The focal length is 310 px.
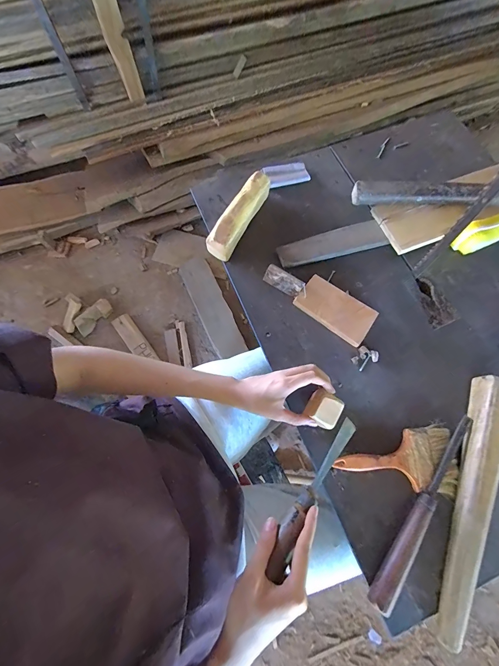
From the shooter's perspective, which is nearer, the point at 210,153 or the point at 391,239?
the point at 391,239

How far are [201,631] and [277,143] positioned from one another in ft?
5.08

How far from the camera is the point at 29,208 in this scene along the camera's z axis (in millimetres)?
1379

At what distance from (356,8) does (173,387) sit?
5.284ft

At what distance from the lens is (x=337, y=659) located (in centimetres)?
100.1

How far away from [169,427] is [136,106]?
1.29 metres

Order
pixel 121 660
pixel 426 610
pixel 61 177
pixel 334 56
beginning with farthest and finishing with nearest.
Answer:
pixel 61 177, pixel 334 56, pixel 426 610, pixel 121 660

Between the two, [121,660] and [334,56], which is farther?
[334,56]

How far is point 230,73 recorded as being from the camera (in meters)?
1.21

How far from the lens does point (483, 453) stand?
0.44 metres

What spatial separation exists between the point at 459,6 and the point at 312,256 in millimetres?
1629

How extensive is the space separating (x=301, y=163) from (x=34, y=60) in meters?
1.18

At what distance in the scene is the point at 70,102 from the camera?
1.17 metres

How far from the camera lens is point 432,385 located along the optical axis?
1.677ft

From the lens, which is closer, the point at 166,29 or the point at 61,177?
the point at 166,29

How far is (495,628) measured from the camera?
1037 millimetres

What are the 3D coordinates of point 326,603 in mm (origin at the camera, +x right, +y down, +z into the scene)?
(265, 927, 1052)

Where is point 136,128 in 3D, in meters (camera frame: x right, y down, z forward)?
(-0.438, -0.789, 1.189)

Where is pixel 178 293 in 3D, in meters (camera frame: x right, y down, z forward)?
(-0.309, -0.173, 1.333)

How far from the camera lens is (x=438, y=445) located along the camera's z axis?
1.556 ft

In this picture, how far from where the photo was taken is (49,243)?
1381 millimetres

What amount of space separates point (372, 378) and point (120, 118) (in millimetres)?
1316

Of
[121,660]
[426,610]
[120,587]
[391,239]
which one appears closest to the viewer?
[121,660]
